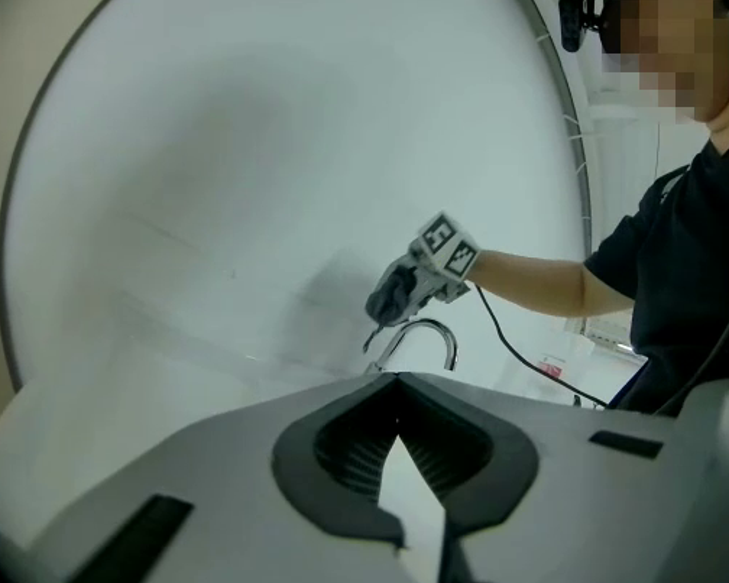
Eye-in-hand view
As for the cloth @ (392, 294) and the spot at pixel (405, 245), the farther away is the spot at pixel (405, 245).
The picture puts the spot at pixel (389, 292) at a depth of 0.343 meters.
Looking through the camera, the spot at pixel (478, 75) is about 0.459 meters away.
In this image, the depth of the spot at pixel (359, 99) is roughly 0.340 meters.
The vector from the cloth @ (392, 294) to the spot at pixel (320, 178) has a length of 0.245 meters.
The straight-line distance between the spot at pixel (389, 292) and the spot at pixel (405, 245) is 0.204 meters.
The spot at pixel (365, 135) has a depth from the camera of 0.374 meters.
